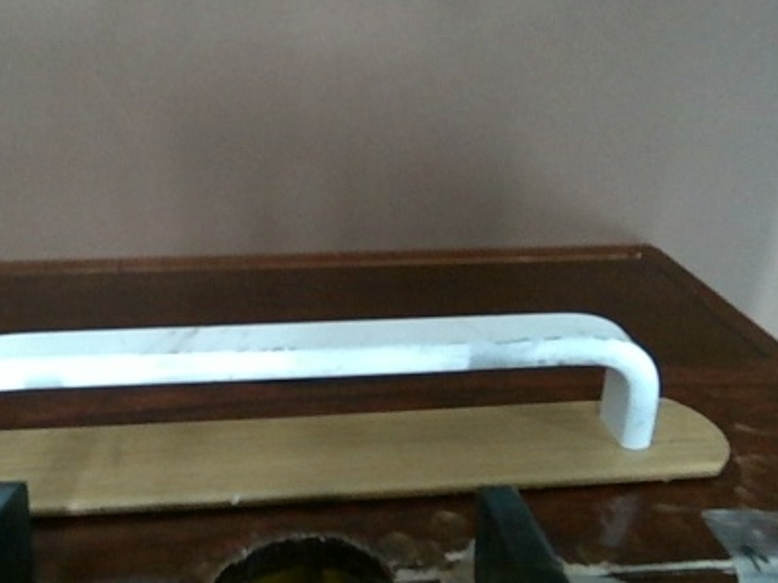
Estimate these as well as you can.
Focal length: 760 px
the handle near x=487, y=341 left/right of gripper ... Right.
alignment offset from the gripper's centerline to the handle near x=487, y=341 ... Right 2.0 inches; up 1.6 inches.
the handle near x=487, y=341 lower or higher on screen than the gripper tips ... Higher.
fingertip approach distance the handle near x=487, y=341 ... 0.3 inches.
